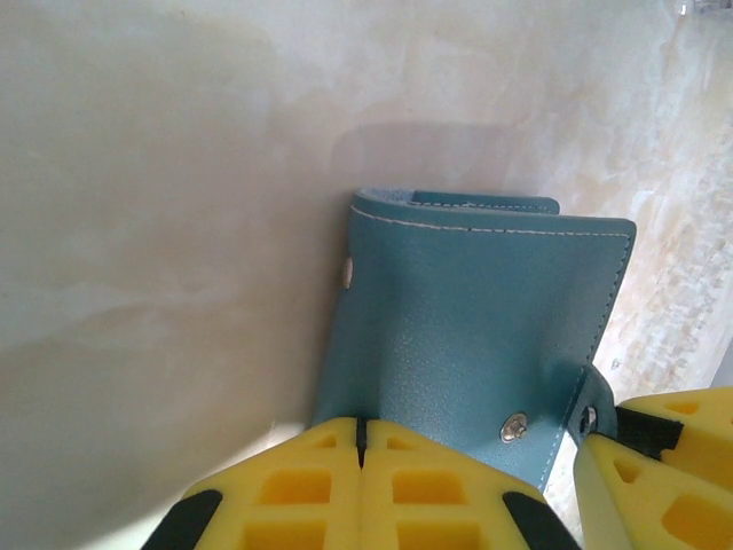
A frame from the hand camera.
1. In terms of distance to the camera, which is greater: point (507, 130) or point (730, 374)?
Point (730, 374)
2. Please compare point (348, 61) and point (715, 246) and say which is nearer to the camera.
Point (348, 61)
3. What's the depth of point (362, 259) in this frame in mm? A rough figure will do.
Approx. 82 mm
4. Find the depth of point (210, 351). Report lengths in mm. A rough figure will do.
Approx. 79 mm
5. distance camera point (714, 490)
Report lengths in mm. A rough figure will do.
Approx. 82 mm
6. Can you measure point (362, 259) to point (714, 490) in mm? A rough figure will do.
Approx. 78 mm
